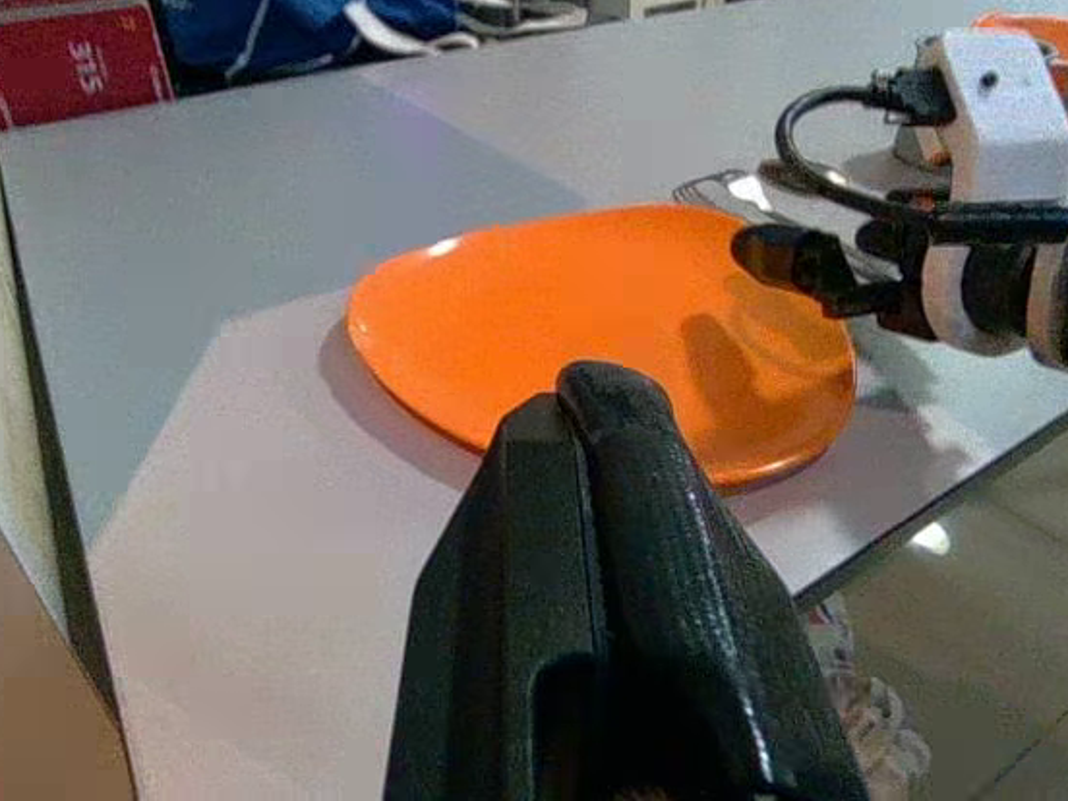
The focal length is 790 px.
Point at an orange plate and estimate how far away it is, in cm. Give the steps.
Location: (734, 370)
Endpoints: (355, 293), (854, 367)
Size in the image = sqrt((854 - 355)^2 + (367 - 293)^2) = 504 px
Real size: about 23.2 cm
Distance = focal length * real size / size in the image = 790 * 23.2 / 504 = 36.4 cm
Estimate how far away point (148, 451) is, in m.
0.314
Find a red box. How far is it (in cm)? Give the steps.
Location: (41, 70)
Endpoints: (56, 17), (73, 114)
Size in the image = sqrt((73 - 56)^2 + (114 - 17)^2) = 98 px
Real size: about 8.3 cm
Distance = focal length * real size / size in the image = 790 * 8.3 / 98 = 66.9 cm
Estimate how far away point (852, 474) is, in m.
0.291
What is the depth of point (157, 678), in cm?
22.6
